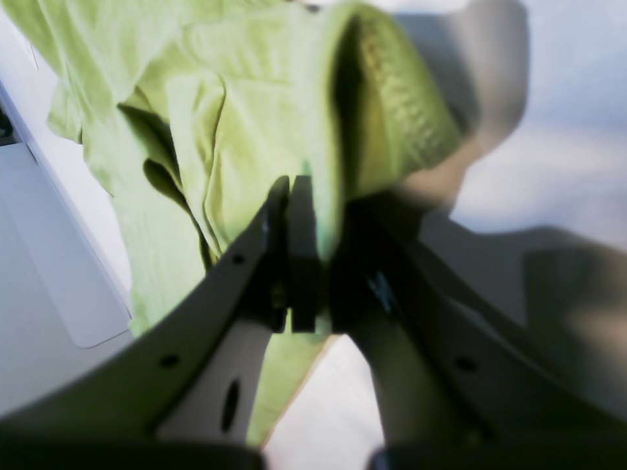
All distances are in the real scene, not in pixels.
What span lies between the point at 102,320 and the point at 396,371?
0.798 meters

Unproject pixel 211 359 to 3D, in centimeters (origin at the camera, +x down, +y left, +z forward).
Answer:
(2.0, 1.7, 5.9)

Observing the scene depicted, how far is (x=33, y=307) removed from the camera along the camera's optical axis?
27.92 inches

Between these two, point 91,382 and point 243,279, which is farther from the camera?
point 243,279

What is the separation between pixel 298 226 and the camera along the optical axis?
91 mm

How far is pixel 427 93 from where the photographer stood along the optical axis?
0.265 feet

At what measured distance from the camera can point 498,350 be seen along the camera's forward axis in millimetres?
60

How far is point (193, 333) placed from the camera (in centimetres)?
6.3

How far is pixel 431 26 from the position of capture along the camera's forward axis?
8.1cm

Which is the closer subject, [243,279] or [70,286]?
[243,279]

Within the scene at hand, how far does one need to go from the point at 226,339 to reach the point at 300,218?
0.039 m

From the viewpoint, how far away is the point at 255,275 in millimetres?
80

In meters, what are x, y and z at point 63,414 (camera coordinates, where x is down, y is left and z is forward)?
(0.024, 0.033, 0.048)

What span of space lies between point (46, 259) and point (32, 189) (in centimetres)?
20.6

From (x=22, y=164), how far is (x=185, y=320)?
1.087 metres

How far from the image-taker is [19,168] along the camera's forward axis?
87.6 cm

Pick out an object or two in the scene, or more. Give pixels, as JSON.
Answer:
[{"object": "t-shirt", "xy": [264, 130]}]

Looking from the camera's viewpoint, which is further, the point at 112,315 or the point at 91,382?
the point at 112,315
